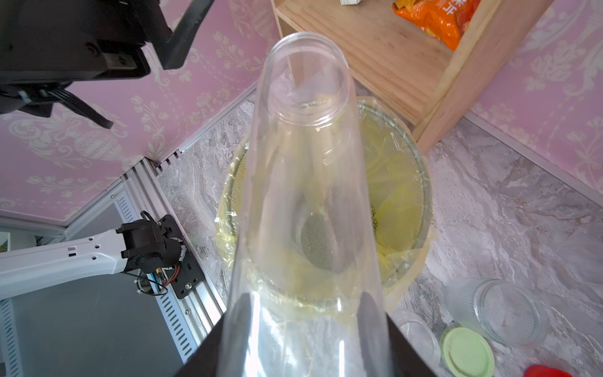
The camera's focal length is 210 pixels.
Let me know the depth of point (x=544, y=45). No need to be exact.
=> 36 cm
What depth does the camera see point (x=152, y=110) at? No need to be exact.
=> 58 cm
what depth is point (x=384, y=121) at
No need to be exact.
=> 26 cm
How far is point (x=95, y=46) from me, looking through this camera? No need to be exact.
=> 13 cm
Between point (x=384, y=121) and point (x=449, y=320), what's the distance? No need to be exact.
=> 39 cm
